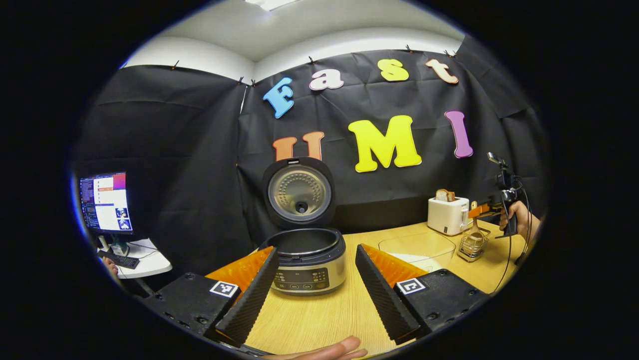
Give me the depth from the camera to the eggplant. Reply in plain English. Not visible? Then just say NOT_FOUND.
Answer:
NOT_FOUND
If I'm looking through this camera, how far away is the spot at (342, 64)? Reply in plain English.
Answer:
78.0 cm.
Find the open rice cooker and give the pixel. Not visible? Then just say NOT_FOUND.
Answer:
(307, 257)
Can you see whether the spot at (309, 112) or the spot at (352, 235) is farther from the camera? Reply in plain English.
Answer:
My answer is the spot at (309, 112).
